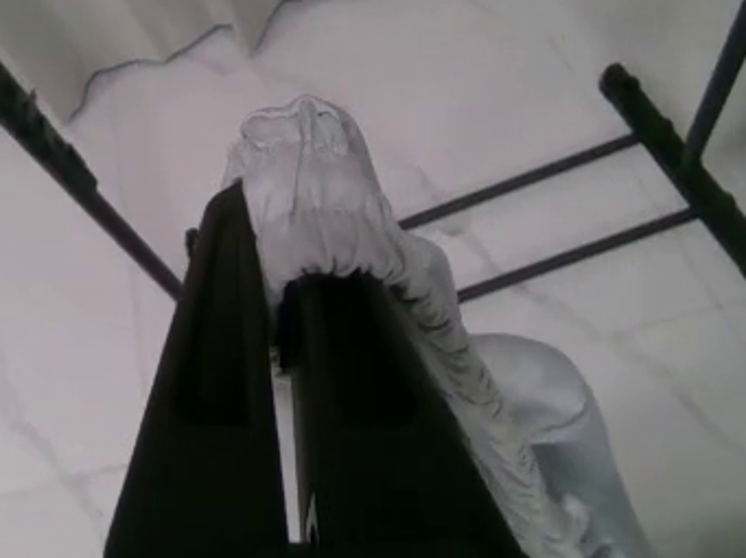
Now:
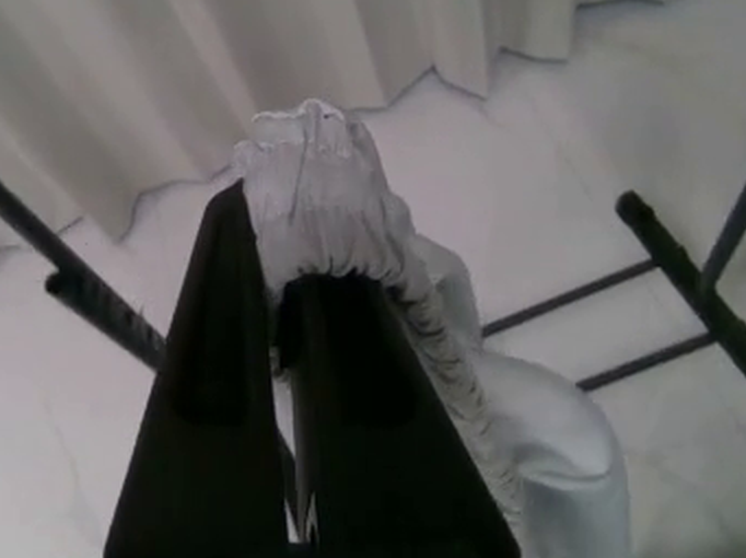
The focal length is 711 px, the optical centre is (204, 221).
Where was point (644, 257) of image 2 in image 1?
[625, 131]
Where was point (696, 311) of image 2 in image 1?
[678, 186]
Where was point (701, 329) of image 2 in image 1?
[682, 204]
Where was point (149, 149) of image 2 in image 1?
[103, 23]
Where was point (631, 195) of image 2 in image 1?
[616, 68]
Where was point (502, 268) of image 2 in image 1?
[472, 148]
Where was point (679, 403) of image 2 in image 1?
[654, 282]
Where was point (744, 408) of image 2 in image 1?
[725, 286]
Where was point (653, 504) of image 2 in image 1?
[618, 385]
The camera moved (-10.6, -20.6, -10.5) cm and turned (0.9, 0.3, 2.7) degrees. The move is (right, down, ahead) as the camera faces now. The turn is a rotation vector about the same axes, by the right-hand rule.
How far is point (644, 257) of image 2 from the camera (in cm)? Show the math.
Match in image 1: (625, 131)
Lens distortion: small
Corrected for the turn = (625, 131) rotated by (-0.9, -0.3, -2.7) degrees = (615, 123)
Shift in y = 123 − 257 = -134 px
Pixels from centre = 123 − 221 = -98 px
Depth = (focal length × move down − pixels from centre × move ahead) ÷ shift = (711 × (-20.6) − (-98) × (-10.5)) ÷ (-134) = (-14646.6 − 1029) ÷ (-134) = -15675.6 ÷ (-134) = 117.0 cm
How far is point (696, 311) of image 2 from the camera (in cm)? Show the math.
Match in image 1: (678, 186)
Lens distortion: small
Corrected for the turn = (678, 186) rotated by (-0.9, -0.3, -2.7) degrees = (670, 175)
Shift in y = 175 − 311 = -136 px
Pixels from centre = 175 − 221 = -46 px
Depth = (focal length × move down − pixels from centre × move ahead) ÷ shift = (711 × (-20.6) − (-46) × (-10.5)) ÷ (-136) = (-14646.6 − 483) ÷ (-136) = -15129.6 ÷ (-136) = 111.2 cm
